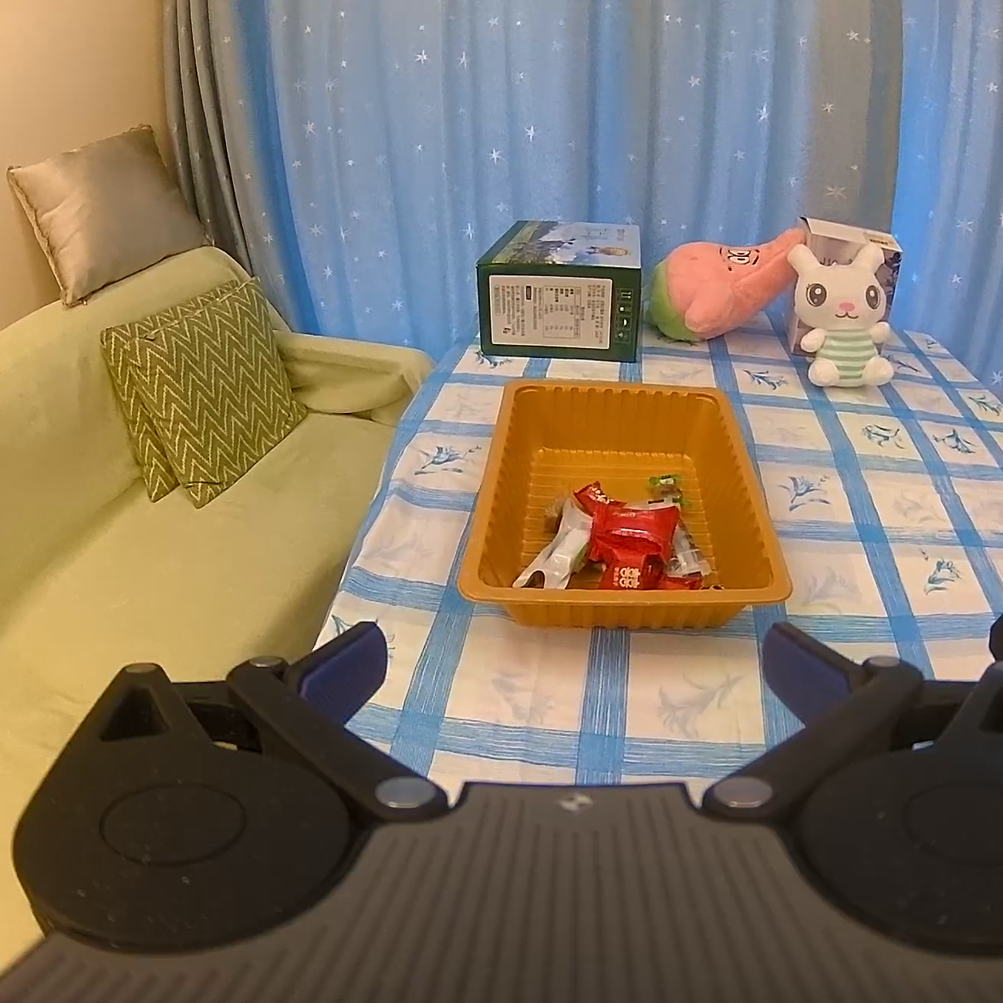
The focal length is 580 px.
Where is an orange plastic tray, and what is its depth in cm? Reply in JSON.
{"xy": [562, 437], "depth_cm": 56.6}
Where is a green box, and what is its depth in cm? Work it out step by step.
Position in the image: (558, 287)
Edges: (477, 286), (641, 293)
Span in pixels = √((641 - 477)² + (293 - 286)²) = 164 px
Real span ≈ 20.1 cm
Distance from the camera = focal length × real span / span in pixels = 580 × 20.1 / 164 = 71.1 cm
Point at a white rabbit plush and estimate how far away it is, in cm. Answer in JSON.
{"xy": [842, 301], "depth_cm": 62.8}
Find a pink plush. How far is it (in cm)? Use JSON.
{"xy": [708, 287], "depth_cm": 71.1}
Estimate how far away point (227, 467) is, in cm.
104.0
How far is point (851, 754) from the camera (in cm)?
6.6
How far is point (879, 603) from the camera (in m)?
0.418
